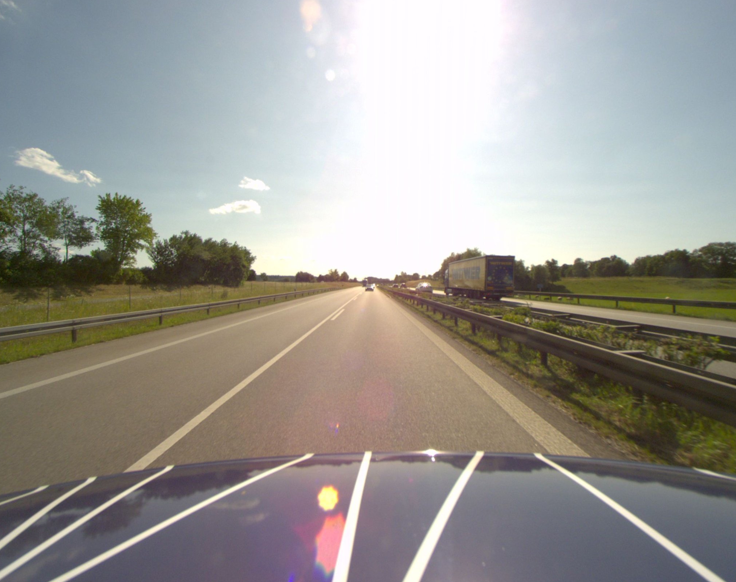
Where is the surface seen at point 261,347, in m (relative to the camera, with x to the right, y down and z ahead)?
(-2.87, 1.54, 8.97)

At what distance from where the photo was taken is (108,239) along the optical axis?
4221 centimetres

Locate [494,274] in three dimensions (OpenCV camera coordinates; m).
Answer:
(10.31, -1.32, 26.91)

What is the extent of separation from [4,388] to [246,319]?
35.1 ft

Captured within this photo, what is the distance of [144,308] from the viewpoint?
70.1ft

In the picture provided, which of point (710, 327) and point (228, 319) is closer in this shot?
point (710, 327)

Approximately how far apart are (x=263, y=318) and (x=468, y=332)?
1086 centimetres

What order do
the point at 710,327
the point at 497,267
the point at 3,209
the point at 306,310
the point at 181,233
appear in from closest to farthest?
the point at 710,327
the point at 306,310
the point at 497,267
the point at 3,209
the point at 181,233

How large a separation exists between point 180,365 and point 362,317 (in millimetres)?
9587

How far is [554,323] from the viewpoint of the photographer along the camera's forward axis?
7.26m

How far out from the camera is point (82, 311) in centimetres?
1861

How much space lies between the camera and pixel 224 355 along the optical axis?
810 cm

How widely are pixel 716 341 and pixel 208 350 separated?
14166 millimetres

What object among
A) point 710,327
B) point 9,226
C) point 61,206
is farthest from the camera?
point 61,206

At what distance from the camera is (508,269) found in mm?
26598

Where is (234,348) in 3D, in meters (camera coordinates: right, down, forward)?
(-3.64, 1.56, 9.05)

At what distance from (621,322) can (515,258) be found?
13.4m

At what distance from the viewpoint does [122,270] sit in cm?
4514

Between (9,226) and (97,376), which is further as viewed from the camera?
(9,226)

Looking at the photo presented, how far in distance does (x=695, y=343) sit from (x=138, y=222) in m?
53.5

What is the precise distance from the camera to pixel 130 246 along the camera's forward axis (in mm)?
44955

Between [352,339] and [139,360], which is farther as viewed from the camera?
[352,339]

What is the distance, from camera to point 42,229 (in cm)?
3354
